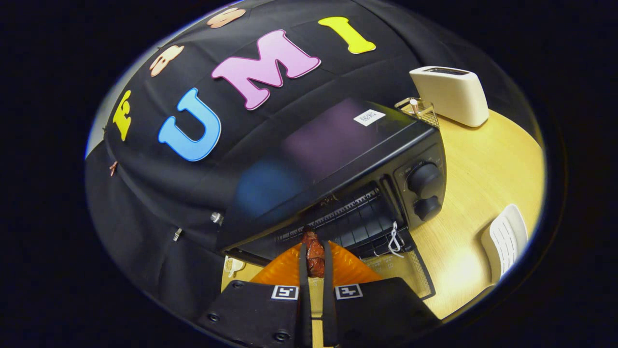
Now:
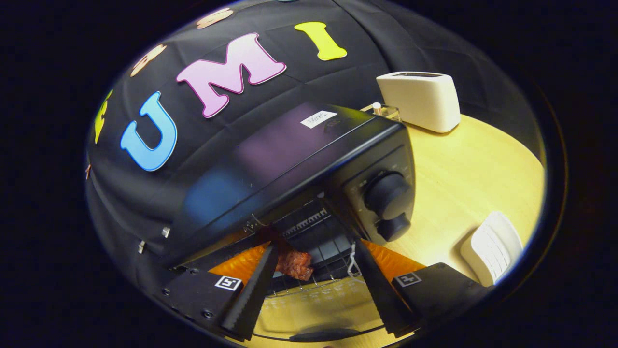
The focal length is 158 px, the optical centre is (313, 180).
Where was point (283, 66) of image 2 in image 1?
[317, 61]
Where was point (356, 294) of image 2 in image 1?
[391, 270]
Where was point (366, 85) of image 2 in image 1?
[399, 77]
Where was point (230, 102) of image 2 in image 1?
[271, 95]
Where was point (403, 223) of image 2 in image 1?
[436, 204]
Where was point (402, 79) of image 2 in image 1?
[433, 75]
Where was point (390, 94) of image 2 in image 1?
[424, 88]
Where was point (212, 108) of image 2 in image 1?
[254, 102]
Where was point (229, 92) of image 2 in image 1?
[268, 86]
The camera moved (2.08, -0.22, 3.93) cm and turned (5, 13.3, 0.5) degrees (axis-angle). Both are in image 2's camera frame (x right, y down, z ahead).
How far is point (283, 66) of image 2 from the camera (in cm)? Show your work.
Match in image 1: (317, 61)
Lens distortion: too large to triangulate
Depth by eye ≈ 41.7 cm
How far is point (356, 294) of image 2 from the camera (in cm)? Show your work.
Match in image 1: (391, 270)
Lens distortion: too large to triangulate
Depth by eye ≈ 15.8 cm
